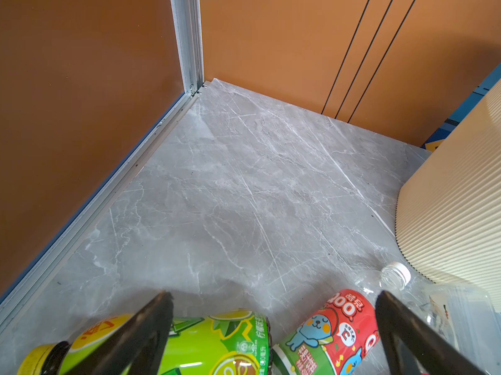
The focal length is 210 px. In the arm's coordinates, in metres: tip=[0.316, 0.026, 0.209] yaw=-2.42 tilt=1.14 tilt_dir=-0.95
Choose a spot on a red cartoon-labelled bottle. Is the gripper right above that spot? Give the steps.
Red cartoon-labelled bottle: pixel (329, 345)
Where the gripper would land: (244, 335)
Gap right in the image ≈ 0.085 m
Gap up in the image ≈ -0.007 m
Image right, in the arm's axes = (cos(yaw), sin(yaw)) = (cos(-2.42), sin(-2.42)) = (-0.751, -0.661)
Image up, in the arm's axes = (-sin(yaw), cos(yaw)) = (0.661, -0.751)
Move = gap right × image right + gap up × image up = 0.085 × (-0.751, -0.661) + (-0.007) × (0.661, -0.751) = (-0.068, -0.051) m
New position = tip + move = (0.316, 0.026) + (-0.068, -0.051) = (0.248, -0.025) m
Distance to move = √((-0.068)² + (-0.051)²) = 0.085 m
Lined up (within 0.02 m)? 0.085 ≥ 0.02, so no
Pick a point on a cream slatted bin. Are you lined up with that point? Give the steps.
Cream slatted bin: pixel (489, 203)
Where the gripper would land: (244, 335)
Gap right in the image ≈ 0.255 m
Gap up in the image ≈ 0.107 m
Image right, in the arm's axes = (cos(yaw), sin(yaw)) = (cos(-2.42), sin(-2.42)) = (-0.751, -0.661)
Image up, in the arm's axes = (-sin(yaw), cos(yaw)) = (0.661, -0.751)
Move = gap right × image right + gap up × image up = 0.255 × (-0.751, -0.661) + 0.107 × (0.661, -0.751) = (-0.121, -0.249) m
New position = tip + move = (0.316, 0.026) + (-0.121, -0.249) = (0.195, -0.223) m
Distance to move = √((-0.121)² + (-0.249)²) = 0.277 m
Lined up (within 0.02 m)? 0.277 ≥ 0.02, so no
